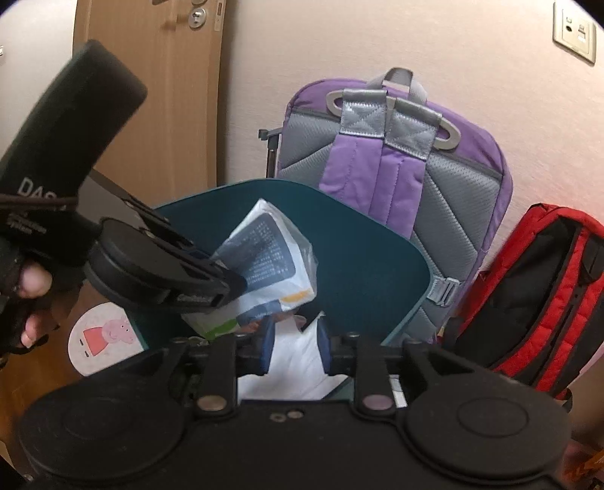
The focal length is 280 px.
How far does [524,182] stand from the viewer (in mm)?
336

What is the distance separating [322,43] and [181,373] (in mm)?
592

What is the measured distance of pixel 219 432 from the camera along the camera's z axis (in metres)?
0.05

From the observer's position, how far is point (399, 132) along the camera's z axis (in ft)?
0.83

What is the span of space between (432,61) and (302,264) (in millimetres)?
419

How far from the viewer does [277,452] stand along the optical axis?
0.04m

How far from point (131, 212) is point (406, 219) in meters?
0.25

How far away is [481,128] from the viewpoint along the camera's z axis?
21.5cm

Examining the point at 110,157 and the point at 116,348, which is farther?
the point at 110,157

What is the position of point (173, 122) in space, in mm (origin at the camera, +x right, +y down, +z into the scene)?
(-326, -351, 627)

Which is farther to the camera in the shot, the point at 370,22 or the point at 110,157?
the point at 110,157

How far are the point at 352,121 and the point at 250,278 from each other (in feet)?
0.65

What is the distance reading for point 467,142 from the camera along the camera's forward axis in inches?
8.90

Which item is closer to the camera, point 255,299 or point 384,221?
point 255,299

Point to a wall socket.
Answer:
(573, 34)

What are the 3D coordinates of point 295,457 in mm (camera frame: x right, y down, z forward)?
(0, 37, 41)

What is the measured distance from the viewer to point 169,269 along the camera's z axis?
0.11 meters

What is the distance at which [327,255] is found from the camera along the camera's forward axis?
0.32m
